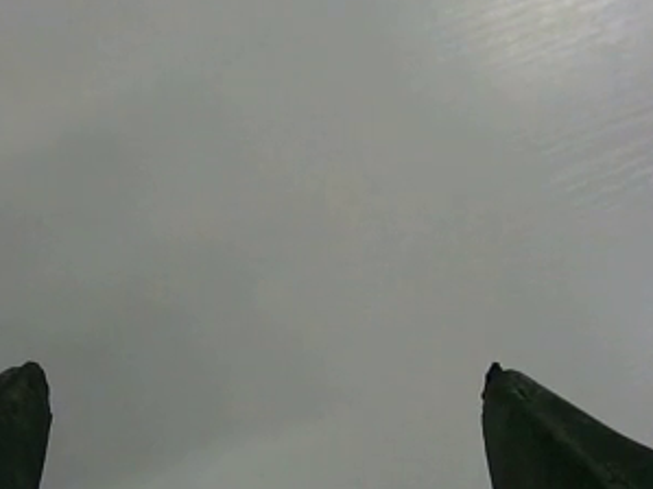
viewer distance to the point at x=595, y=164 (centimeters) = 35.5
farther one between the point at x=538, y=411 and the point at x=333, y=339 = point at x=333, y=339
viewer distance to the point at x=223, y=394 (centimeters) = 37.6
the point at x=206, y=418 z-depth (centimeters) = 37.9
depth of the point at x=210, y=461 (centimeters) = 38.3
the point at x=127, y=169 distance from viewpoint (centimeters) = 35.8
